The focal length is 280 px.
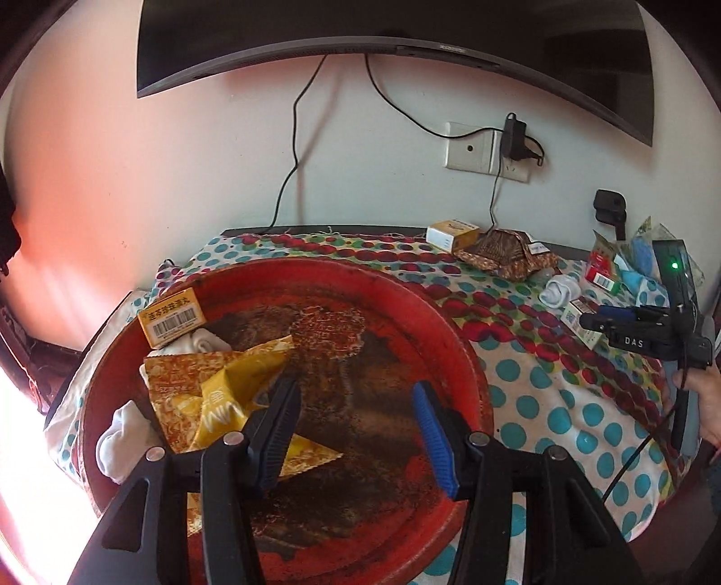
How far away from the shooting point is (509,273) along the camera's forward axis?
0.296 metres

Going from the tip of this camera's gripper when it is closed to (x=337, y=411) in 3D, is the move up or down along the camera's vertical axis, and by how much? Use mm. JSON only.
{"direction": "down", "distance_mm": 40}

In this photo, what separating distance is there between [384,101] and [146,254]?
604mm

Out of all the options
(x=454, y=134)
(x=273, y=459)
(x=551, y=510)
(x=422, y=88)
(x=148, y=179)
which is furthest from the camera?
(x=148, y=179)

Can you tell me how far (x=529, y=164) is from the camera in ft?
1.242

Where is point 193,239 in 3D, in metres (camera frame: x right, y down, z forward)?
(-0.341, -0.150, 0.496)

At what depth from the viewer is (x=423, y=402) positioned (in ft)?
0.329

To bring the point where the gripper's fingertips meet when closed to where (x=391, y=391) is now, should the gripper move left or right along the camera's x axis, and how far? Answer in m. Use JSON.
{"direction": "right", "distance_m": 0.028}

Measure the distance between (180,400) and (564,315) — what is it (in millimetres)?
393

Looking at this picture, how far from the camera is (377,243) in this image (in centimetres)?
41.5

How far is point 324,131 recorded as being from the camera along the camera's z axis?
378 millimetres

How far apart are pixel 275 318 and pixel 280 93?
0.366 meters

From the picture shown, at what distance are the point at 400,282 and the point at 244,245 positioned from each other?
277 mm

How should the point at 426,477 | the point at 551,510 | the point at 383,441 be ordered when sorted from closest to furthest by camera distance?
the point at 551,510, the point at 426,477, the point at 383,441

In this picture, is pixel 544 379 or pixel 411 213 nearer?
pixel 544 379

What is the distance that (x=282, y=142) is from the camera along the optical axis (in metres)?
0.390

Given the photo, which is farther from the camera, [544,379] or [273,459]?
[544,379]

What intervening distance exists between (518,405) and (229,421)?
21.1 centimetres

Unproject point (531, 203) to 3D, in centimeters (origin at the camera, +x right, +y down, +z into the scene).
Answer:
(33.8, -20.7, 42.7)

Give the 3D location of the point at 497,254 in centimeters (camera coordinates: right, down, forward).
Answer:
(18.2, -7.3, 32.1)

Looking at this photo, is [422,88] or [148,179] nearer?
[422,88]

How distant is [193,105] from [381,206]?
0.402 metres

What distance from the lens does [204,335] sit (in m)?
0.189

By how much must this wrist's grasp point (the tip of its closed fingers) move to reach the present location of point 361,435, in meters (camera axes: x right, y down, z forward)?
(0.004, 0.052, 0.049)

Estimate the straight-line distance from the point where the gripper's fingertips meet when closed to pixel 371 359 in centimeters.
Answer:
10.6

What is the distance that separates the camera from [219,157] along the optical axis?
39.7cm

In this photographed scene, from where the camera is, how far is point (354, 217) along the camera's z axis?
47.3cm
